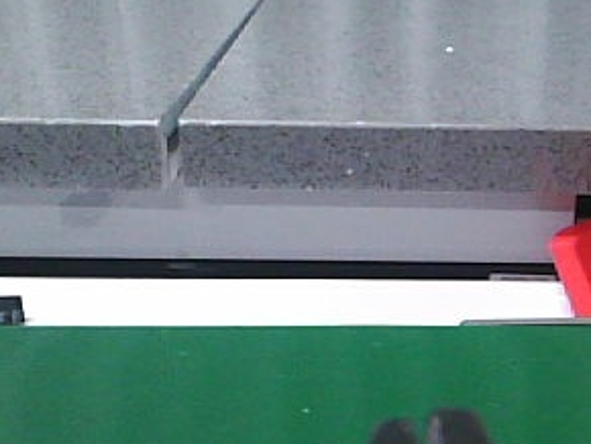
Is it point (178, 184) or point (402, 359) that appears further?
point (178, 184)

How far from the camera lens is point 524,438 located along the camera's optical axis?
304mm

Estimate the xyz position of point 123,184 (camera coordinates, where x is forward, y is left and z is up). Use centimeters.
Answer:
(53.3, 8.8, 1.9)

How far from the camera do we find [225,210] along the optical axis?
0.547 meters

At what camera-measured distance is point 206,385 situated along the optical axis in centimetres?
34.2

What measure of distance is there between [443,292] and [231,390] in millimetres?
218

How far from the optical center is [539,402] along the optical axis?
1.056 feet

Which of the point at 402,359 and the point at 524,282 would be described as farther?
the point at 524,282

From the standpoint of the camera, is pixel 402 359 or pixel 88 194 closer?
pixel 402 359

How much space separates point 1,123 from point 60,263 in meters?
0.088

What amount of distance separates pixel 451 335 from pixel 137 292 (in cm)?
22.9

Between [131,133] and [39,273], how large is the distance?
0.353 feet

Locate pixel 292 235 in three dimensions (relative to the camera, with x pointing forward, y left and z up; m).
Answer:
(0.549, 0.002, -0.007)

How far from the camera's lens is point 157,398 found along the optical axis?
1.107ft

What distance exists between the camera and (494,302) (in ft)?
1.705

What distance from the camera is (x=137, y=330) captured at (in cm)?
37.7

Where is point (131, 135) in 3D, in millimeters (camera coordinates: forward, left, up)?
(520, 82, 44)

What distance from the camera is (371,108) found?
52.7 cm

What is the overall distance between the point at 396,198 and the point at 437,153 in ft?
0.125

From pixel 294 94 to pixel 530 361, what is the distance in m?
0.254

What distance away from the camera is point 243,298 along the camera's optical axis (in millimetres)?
535
